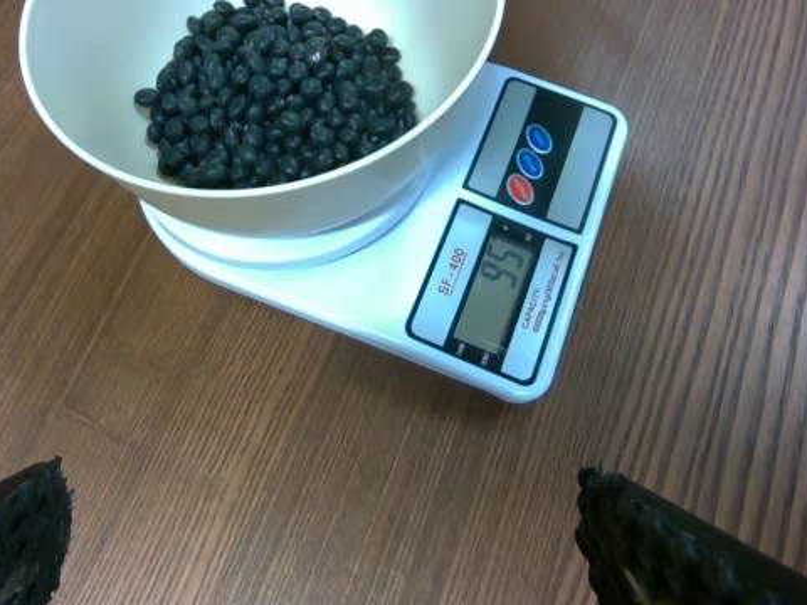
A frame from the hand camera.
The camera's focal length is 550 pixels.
<question>how far sideways is the scale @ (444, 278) from the tool tip
No need to be exact.</question>
<answer>right by 5 cm</answer>
<question>Teleop question: on the wrist feed, do I drive up or down to aim at the bowl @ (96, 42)?</question>
<answer>up</answer>
<question>how far do I still have to push forward to be even with the scale
No need to be exact.</question>
<answer>14 cm</answer>
